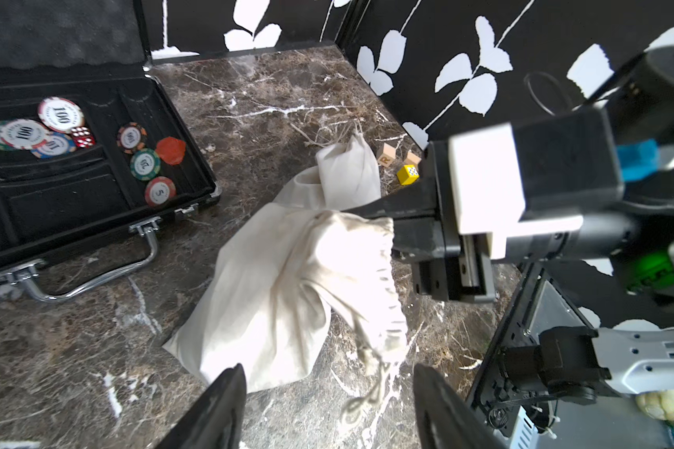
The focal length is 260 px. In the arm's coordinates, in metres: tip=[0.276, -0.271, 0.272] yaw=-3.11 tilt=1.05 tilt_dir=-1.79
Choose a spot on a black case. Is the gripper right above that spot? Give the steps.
Black case: pixel (40, 211)
Spot straight below the gripper: (258, 387)
Offset right in the image ≈ -0.234 m
Offset up in the image ≈ 0.156 m
Image right, in the arm's axes = (cos(yaw), sin(yaw)) = (cos(-3.11), sin(-3.11)) = (-1.000, -0.032)
Image up, in the arm's axes = (-sin(yaw), cos(yaw)) = (0.032, -1.000)
Move = offset right × image right + offset up × image up = -0.234 × (-1.000, -0.032) + 0.156 × (0.032, -1.000) = (0.239, -0.149) m
Goal = tip + move = (0.276, -0.271) + (0.239, -0.149) = (0.515, -0.420) m
Length of the move = √(0.239² + (-0.149)²) = 0.282 m
Lined up (within 0.02 m)? 0.282 ≥ 0.02, so no
